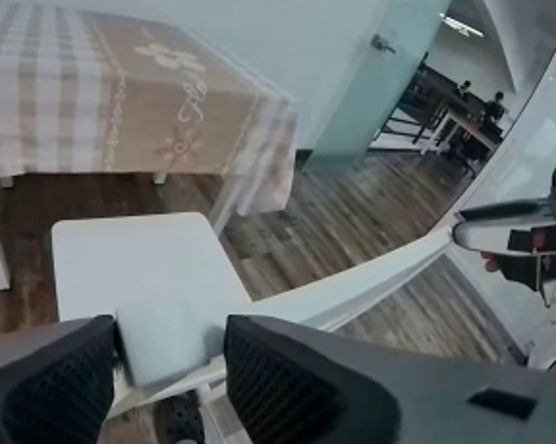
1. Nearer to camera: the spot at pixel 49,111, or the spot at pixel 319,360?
The spot at pixel 319,360
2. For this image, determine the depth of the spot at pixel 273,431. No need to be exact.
Around 85 mm
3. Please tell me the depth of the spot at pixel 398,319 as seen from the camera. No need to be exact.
Around 1620 mm
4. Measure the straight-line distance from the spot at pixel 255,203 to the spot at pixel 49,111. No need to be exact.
Around 658 mm
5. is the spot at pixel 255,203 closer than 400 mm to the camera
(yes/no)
No
